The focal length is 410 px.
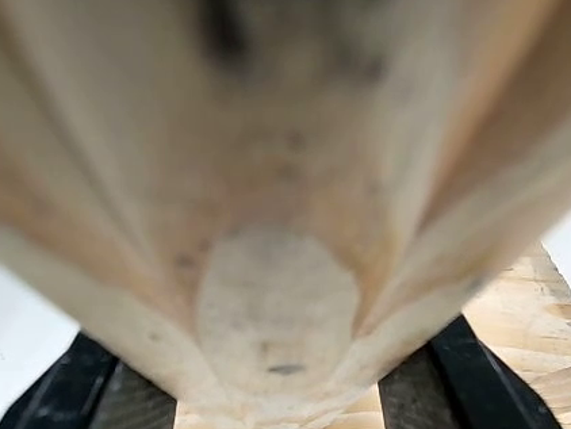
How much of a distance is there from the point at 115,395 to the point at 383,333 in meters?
0.041

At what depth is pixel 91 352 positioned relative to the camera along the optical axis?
61 millimetres

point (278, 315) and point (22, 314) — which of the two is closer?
point (278, 315)

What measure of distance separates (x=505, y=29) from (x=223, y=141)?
0.027m

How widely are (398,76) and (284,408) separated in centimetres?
6.1

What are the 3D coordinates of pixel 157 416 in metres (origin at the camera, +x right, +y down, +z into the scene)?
(-0.023, 0.035, 0.068)

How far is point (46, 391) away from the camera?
5.6cm

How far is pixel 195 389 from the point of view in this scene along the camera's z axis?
6.8cm

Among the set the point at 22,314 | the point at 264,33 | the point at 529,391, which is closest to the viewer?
the point at 264,33

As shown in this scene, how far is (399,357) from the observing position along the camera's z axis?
6.9 centimetres

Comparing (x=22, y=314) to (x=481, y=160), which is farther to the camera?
(x=22, y=314)

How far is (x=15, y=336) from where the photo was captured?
0.223m

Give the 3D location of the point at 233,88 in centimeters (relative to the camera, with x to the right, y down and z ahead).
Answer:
(-0.5, -1.1, 3.8)

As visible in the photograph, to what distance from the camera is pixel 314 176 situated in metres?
0.045

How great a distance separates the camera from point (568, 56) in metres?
0.042

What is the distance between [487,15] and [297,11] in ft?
0.056

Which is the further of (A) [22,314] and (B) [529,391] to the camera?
(A) [22,314]

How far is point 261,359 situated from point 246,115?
0.037m

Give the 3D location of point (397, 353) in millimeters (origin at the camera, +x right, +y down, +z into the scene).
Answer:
(19, 23, 67)

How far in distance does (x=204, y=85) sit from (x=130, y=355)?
0.142ft

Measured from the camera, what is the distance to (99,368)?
58mm

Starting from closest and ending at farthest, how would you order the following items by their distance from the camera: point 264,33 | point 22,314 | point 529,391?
point 264,33 < point 529,391 < point 22,314

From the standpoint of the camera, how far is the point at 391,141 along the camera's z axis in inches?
1.69
